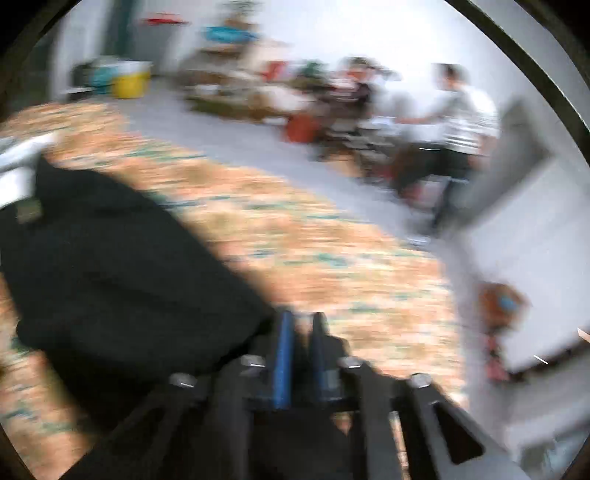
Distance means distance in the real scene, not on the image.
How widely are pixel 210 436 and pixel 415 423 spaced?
5.8cm

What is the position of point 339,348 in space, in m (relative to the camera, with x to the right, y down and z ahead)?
(0.018, 0.038, 0.087)

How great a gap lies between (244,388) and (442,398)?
0.213 feet

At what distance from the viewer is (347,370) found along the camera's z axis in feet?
0.23

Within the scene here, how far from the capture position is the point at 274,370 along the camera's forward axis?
0.07 meters

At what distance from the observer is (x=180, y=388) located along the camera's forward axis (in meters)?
0.06

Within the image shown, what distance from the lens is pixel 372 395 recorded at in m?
0.06

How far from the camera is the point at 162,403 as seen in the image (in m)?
0.05

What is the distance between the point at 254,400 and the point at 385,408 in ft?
0.13

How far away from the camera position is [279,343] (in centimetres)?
8.6

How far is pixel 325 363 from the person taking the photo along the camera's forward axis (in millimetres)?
77

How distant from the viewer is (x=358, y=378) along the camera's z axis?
6.5 cm

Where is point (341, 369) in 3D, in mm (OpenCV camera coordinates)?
(17, 41, 73)
